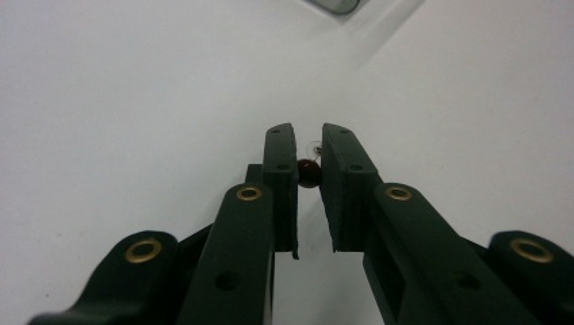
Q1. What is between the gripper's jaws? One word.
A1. Bead

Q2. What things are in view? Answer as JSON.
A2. ["black gripper", "small dark red bead", "white surface", "partly visible grey object"]

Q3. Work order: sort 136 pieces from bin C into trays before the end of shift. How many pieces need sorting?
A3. 136 pieces

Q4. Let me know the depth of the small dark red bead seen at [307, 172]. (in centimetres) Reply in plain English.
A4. Roughly 10.8 centimeters.

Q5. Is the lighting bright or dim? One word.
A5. Dim

